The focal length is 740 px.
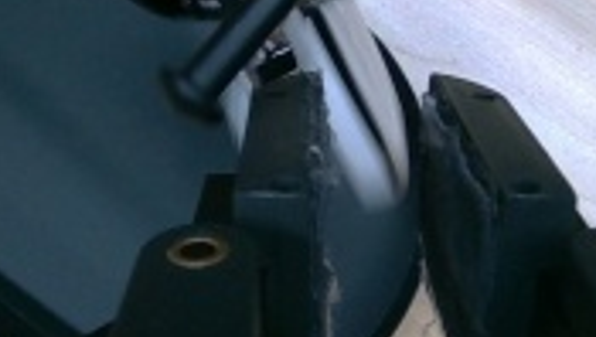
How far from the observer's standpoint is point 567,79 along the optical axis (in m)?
0.272

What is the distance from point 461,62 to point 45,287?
171 mm

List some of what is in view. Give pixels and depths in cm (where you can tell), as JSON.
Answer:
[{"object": "white tag", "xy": [359, 120]}, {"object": "peg", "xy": [274, 1], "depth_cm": 8.0}]

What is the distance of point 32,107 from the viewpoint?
0.274m

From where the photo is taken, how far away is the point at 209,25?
0.900ft

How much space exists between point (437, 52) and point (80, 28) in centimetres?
13.4

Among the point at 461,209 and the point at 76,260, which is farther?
the point at 76,260

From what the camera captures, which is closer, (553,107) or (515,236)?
(515,236)

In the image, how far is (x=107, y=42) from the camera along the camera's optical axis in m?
0.275

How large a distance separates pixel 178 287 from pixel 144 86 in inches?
8.40

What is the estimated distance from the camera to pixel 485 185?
8.2 centimetres

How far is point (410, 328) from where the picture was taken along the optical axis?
0.265m

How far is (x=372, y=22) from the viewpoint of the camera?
275 mm

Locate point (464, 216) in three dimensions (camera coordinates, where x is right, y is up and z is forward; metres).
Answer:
(0.020, -0.005, 0.088)

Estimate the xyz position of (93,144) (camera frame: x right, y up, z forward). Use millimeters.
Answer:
(-74, 9, 272)

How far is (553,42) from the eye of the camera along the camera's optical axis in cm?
27.3

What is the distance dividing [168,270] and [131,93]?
0.693 ft
